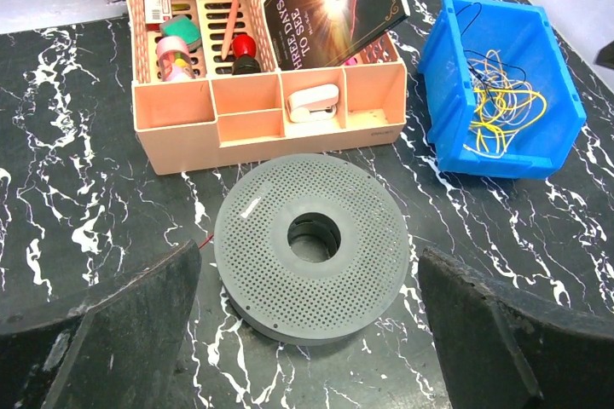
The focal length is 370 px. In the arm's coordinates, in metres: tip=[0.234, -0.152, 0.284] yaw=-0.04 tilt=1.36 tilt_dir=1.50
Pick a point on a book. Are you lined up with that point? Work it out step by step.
Book: pixel (322, 30)
Where the gripper would land if lowered vertically: (275, 332)
Error right in the picture: about 0.038 m
Error up in the picture: about 0.352 m
Picture right, in the arm's axes = (cos(yaw), sin(yaw)) = (cos(-0.04), sin(-0.04)) = (0.999, -0.040)
Picture up, in the arm's axes = (-sin(yaw), cos(yaw)) = (0.040, 0.999)
Move = error right * picture right + error up * picture up = 0.038 * (0.999, -0.040) + 0.352 * (0.040, 0.999) = (0.052, 0.350) m
Target = tip + move = (0.234, -0.152) + (0.052, 0.350) = (0.286, 0.198) m
Distance to move = sqrt(0.052^2 + 0.350^2) = 0.354 m
Lined up (within 0.02 m)? 0.354 >= 0.02, so no
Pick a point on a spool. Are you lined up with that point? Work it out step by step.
Spool: pixel (312, 244)
Where the gripper would land if lowered vertically: (275, 332)
Error right in the picture: about 0.043 m
Error up in the picture: about 0.110 m
Picture right, in the arm's axes = (cos(yaw), sin(yaw)) = (cos(-0.04), sin(-0.04)) = (0.999, -0.040)
Picture up, in the arm's axes = (-sin(yaw), cos(yaw)) = (0.040, 0.999)
Move = error right * picture right + error up * picture up = 0.043 * (0.999, -0.040) + 0.110 * (0.040, 0.999) = (0.047, 0.108) m
Target = tip + move = (0.234, -0.152) + (0.047, 0.108) = (0.281, -0.044) m
Distance to move = sqrt(0.047^2 + 0.108^2) = 0.118 m
Lined up (within 0.02 m)? 0.118 >= 0.02, so no
